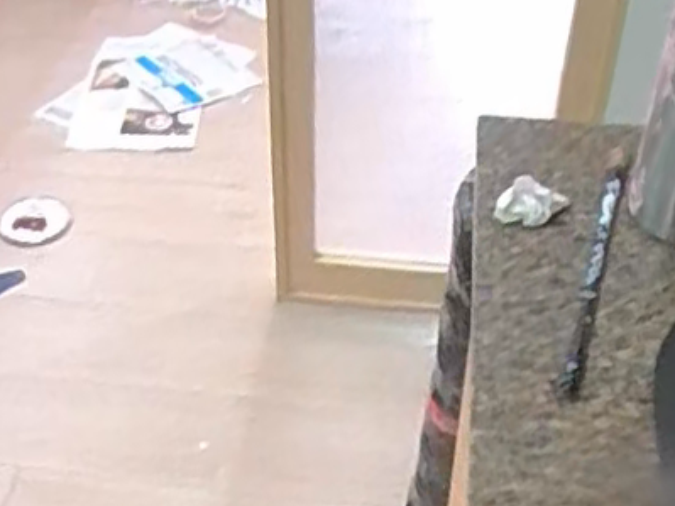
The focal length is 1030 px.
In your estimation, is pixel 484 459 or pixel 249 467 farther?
pixel 249 467

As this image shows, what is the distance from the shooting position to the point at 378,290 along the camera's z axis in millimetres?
2030

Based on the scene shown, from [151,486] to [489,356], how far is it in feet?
3.801

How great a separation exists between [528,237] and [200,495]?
43.43 inches

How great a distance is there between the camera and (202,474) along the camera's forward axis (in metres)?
1.744

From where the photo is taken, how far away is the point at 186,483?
173.4 cm

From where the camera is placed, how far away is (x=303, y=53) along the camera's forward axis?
1578 mm

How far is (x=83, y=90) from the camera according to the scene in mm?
2721

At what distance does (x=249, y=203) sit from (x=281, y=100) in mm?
642

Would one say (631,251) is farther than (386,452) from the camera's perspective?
No

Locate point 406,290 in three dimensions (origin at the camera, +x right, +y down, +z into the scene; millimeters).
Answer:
(135, 72, 2025)

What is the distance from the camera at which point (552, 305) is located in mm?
716

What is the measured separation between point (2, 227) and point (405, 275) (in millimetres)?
864

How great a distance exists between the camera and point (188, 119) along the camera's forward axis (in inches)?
102.00

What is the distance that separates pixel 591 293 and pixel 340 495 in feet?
3.374

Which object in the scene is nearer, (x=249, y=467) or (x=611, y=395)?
(x=611, y=395)

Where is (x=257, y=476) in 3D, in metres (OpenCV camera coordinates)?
(-0.135, 0.378, 1.748)

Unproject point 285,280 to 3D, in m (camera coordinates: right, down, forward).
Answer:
(-0.103, 0.053, 2.023)

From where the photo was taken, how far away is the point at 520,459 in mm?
612

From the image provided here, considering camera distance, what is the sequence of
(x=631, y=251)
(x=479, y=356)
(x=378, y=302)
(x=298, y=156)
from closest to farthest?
1. (x=479, y=356)
2. (x=631, y=251)
3. (x=298, y=156)
4. (x=378, y=302)

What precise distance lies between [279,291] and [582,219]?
4.134 ft

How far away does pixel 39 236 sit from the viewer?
226.3 centimetres

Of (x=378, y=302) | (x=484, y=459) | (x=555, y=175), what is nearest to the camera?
(x=484, y=459)
